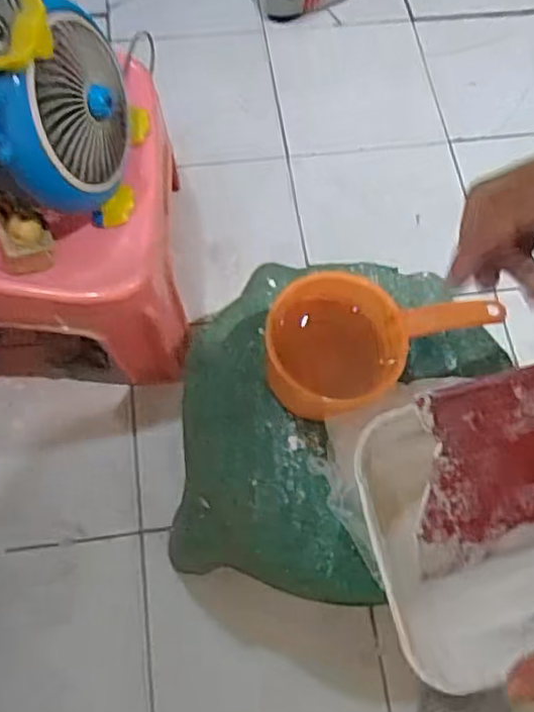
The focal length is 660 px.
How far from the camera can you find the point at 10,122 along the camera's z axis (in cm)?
59.5

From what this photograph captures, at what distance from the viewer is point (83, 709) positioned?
85.5 cm

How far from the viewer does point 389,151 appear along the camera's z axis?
112.0cm

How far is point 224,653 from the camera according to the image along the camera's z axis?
893 mm

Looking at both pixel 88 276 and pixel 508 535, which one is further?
pixel 88 276

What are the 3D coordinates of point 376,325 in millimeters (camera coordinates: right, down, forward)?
(114, -33, 691)

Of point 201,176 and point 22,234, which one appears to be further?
point 201,176

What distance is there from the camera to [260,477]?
690 mm

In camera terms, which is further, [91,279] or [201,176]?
[201,176]

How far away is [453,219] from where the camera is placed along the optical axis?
1.10 meters

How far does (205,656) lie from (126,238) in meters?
0.55

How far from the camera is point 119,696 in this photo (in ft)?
2.83

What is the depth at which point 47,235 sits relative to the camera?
72.4 cm

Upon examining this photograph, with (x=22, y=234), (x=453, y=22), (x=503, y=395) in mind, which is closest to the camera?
(x=503, y=395)

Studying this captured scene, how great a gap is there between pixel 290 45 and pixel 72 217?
2.248ft

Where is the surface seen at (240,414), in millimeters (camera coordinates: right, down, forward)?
(-29, 62, 719)

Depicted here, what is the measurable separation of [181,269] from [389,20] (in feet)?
2.12

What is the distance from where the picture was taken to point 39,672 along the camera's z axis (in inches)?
34.02

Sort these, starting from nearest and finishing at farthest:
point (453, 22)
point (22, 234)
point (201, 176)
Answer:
1. point (22, 234)
2. point (201, 176)
3. point (453, 22)

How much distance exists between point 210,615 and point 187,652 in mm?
52

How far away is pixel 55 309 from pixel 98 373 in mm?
243

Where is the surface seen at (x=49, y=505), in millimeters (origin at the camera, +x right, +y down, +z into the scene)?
(-299, 203, 914)

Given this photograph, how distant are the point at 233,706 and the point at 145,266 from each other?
56.5cm
